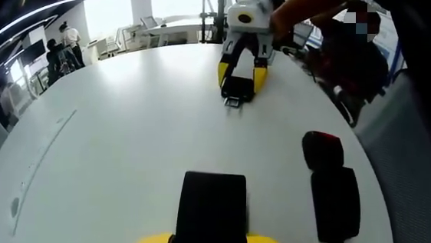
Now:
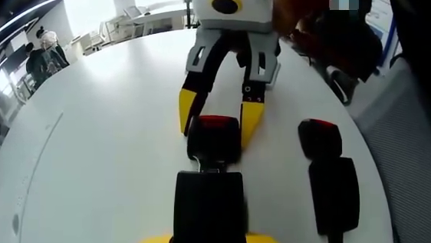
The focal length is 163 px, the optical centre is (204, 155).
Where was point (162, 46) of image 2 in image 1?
[177, 58]
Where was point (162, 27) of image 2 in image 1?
[177, 40]
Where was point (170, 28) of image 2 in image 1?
[185, 42]
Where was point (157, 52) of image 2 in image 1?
[172, 63]
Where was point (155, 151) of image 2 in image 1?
[164, 153]
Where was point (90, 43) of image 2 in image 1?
[105, 49]
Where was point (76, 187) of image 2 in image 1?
[82, 179]
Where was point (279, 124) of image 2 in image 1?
[284, 136]
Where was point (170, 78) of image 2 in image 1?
[182, 88]
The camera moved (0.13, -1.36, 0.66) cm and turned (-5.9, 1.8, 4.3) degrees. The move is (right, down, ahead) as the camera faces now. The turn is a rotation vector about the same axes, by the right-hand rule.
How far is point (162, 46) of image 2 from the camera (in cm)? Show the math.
In image 1: (177, 58)
Lens distortion: too large to triangulate
Depth ≈ 36.0 cm
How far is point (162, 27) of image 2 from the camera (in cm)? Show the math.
In image 1: (177, 40)
Lens distortion: too large to triangulate
Depth ≈ 172.5 cm
